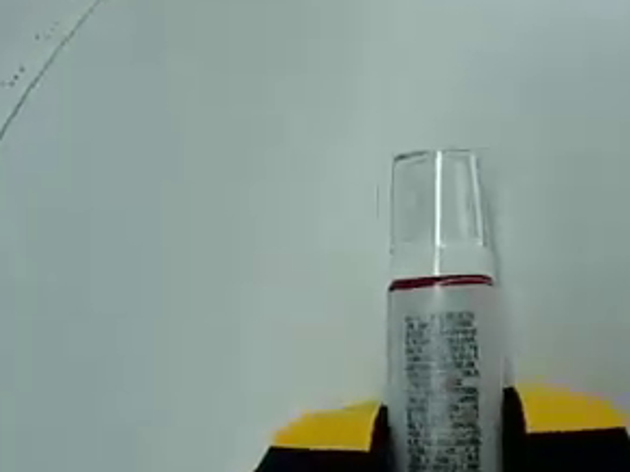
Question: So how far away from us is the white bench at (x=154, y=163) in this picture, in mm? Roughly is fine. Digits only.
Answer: 185

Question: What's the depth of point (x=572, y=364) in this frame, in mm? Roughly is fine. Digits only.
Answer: 119

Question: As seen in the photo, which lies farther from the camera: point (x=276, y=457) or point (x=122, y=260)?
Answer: point (x=122, y=260)

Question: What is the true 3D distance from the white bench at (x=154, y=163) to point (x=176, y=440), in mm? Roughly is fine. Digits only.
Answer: 109

